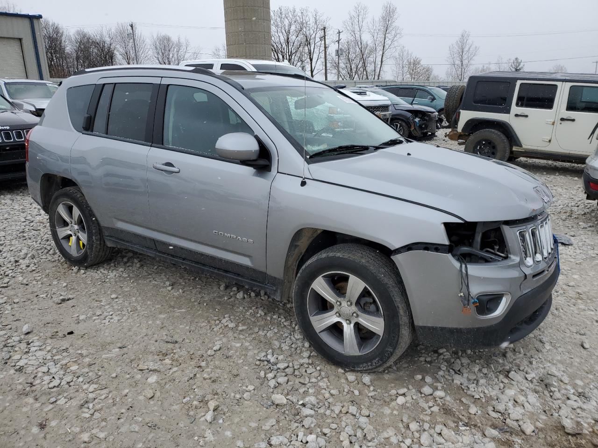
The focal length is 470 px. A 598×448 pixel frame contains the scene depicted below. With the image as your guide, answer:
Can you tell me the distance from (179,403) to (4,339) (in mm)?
1582

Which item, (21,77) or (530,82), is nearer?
(530,82)

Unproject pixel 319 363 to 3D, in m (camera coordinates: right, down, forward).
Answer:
(0.13, 0.91, 3.04)

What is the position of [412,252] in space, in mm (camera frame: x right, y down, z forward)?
(607, 151, 2490)

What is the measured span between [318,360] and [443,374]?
79 centimetres

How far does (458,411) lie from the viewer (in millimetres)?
2607

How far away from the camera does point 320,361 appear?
3066 millimetres

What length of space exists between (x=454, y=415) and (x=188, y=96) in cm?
277

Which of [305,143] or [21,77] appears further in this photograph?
[21,77]

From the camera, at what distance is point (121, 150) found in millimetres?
3764

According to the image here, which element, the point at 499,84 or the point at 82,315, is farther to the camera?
the point at 499,84

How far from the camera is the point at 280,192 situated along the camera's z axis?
2936 mm

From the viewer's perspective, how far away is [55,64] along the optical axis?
46656 mm

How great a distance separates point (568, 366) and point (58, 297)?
3.93 meters

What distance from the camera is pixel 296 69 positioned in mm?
10750

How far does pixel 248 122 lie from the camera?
314 cm

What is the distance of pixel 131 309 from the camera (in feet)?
12.4

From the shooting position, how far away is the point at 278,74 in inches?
162

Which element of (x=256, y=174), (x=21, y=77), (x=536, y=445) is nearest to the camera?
(x=536, y=445)

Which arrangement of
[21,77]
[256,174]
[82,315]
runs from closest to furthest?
1. [256,174]
2. [82,315]
3. [21,77]

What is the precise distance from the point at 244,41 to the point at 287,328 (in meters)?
13.0

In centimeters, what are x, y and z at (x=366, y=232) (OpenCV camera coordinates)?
(38, 5, 261)

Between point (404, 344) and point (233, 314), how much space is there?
1.51 m
